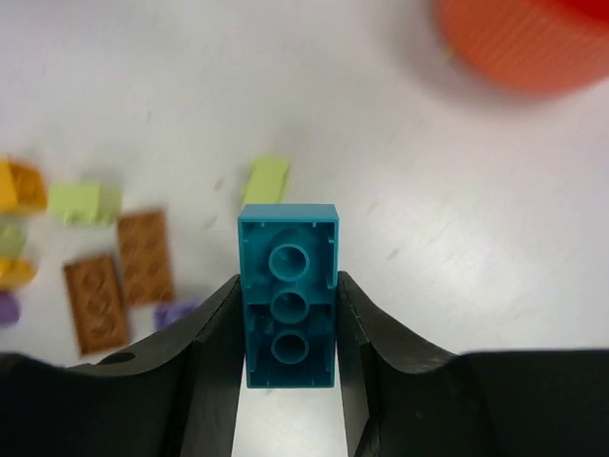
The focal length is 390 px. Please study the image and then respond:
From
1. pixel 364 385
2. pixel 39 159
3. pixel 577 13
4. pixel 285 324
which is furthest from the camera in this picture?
pixel 39 159

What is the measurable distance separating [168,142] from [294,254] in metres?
0.183

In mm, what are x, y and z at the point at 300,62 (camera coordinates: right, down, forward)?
(-3, -116, 274)

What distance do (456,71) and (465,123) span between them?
3.7 cm

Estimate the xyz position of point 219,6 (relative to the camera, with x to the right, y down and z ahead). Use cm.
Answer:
(-6.0, -15.7, 27.7)

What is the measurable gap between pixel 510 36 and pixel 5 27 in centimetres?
33.3

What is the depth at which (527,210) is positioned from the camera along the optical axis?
0.266 meters

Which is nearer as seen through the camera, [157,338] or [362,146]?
[157,338]

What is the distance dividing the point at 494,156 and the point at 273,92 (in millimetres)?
159

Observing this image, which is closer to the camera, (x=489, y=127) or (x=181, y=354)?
(x=181, y=354)

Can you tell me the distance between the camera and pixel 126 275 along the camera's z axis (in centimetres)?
25.2

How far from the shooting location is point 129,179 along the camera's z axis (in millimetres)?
268

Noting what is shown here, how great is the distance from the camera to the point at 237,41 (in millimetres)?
275

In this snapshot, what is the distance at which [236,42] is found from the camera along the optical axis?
0.275m

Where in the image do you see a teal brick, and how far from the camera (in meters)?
(287, 292), 0.129 meters

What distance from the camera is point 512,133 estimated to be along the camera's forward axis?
27.0 centimetres

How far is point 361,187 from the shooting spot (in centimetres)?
26.7

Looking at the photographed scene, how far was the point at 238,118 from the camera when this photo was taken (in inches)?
10.66
